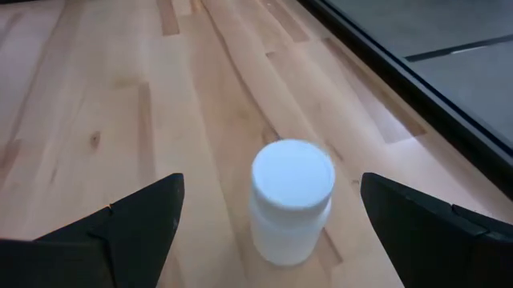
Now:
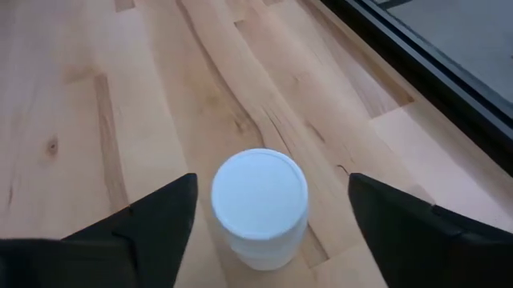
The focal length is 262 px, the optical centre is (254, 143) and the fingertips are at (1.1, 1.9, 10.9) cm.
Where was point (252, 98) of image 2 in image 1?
[278, 116]
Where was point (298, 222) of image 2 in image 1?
[322, 202]
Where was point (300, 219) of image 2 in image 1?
[324, 200]
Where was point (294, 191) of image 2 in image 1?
[323, 174]
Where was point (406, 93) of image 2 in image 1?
[420, 126]
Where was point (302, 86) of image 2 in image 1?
[324, 112]
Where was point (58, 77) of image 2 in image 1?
[107, 82]
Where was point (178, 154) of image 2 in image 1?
[207, 157]
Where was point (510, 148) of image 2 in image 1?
[511, 175]
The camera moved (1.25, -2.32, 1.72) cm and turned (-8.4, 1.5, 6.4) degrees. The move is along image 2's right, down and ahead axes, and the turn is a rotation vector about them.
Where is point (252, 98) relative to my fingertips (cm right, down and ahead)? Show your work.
In image 1: (278, 116)
Lens distortion: small
With the camera's turn undone = (278, 116) rotated by (8.4, -1.5, -6.4) degrees = (266, 74)
Disparity in y = 74 - 98 = -24 px
Pixels from centre = 74 - 143 = -69 px
Depth = (focal length * move down - pixels from centre * move ahead) / disparity = (262 * (-2.32) - (-69) * 1.72) / (-24) = (-607.84 - (-118.68)) / (-24) = -489.16 / (-24) = 20.4 cm
Right of the camera = (x - centre x) * depth / focal length = (252 - 254) * 20.4 / 262 = -0.2 cm
Down from the camera = (y - centre y) * depth / focal length = (98 - 143) * 20.4 / 262 = -3.5 cm
From the fingertips = (right, down, depth) - fingertips = (-0.2, -3.5, 20.4) - (1.1, 1.9, 10.9) = (-1.3, -5.4, 9.5) cm
Between the fingers? no
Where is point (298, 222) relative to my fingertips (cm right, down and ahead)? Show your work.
In image 1: (322, 202)
Lens distortion: small
With the camera's turn undone = (322, 202) rotated by (8.4, -1.5, -6.4) degrees = (317, 155)
Disparity in y = 155 - 222 = -67 px
Pixels from centre = 155 - 143 = 12 px
Depth = (focal length * move down - pixels from centre * move ahead) / disparity = (262 * (-2.32) - 12 * 1.72) / (-67) = (-607.84 - 20.64) / (-67) = -628.48 / (-67) = 9.4 cm
Right of the camera = (x - centre x) * depth / focal length = (298 - 254) * 9.4 / 262 = 1.6 cm
Down from the camera = (y - centre y) * depth / focal length = (222 - 143) * 9.4 / 262 = 2.8 cm
From the fingertips = (right, down, depth) - fingertips = (1.6, 2.8, 9.4) - (1.1, 1.9, 10.9) = (0.5, 0.9, -1.5) cm
Between the fingers? yes
